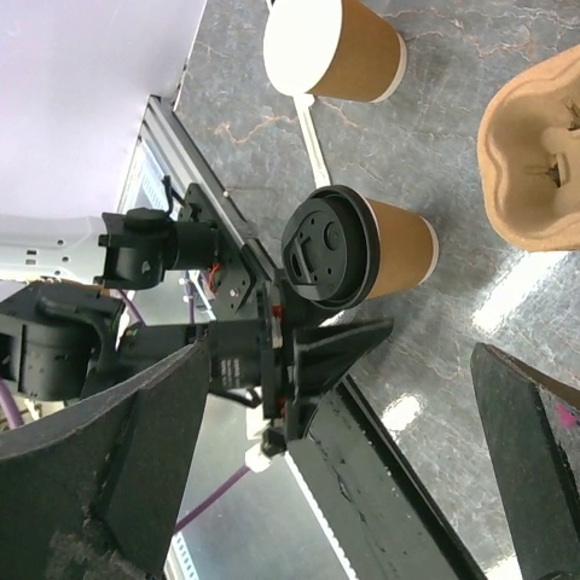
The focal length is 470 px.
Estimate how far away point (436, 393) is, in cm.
39.0
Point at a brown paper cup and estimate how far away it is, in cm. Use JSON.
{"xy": [328, 47], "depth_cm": 33.0}
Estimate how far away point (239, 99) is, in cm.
57.3
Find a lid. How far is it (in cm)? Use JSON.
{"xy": [330, 244], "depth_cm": 31.7}
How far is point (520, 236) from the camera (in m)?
0.28
